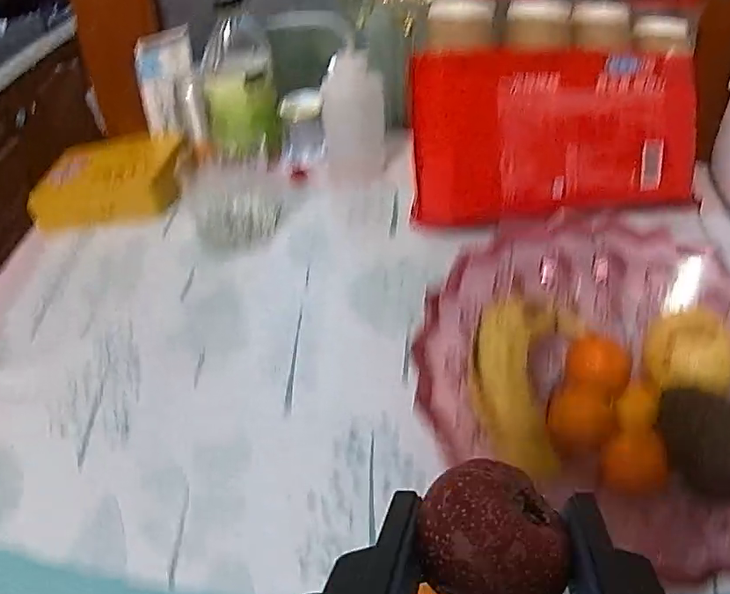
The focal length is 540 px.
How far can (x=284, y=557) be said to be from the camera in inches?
11.59

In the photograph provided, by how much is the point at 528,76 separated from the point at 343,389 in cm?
28.8

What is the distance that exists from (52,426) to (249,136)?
1.124 feet

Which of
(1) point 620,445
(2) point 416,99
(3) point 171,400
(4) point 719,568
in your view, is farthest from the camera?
(2) point 416,99

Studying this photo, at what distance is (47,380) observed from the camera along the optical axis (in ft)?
1.35

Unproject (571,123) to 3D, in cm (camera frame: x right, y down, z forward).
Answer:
(16.9, -15.4, 42.5)

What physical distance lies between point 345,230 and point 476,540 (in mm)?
424

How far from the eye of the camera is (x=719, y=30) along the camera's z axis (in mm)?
461

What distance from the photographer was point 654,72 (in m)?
0.41

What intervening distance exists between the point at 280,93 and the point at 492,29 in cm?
25.5

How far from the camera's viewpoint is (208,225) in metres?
0.49

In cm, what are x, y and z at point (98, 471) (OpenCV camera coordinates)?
(-19.9, 11.5, 34.6)

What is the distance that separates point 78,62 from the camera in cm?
150.1

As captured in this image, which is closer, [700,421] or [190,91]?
[700,421]

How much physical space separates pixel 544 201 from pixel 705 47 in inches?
11.79

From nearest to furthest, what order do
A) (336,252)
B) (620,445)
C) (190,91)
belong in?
(620,445), (336,252), (190,91)

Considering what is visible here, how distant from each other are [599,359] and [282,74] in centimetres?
44.7

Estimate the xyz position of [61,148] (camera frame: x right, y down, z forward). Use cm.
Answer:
(-98.8, -49.3, 149.0)

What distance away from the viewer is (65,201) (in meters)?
0.54

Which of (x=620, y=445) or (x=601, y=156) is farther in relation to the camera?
(x=601, y=156)

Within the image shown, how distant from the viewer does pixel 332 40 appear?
1.715ft

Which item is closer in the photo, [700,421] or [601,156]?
[700,421]

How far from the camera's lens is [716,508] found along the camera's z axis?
0.812ft
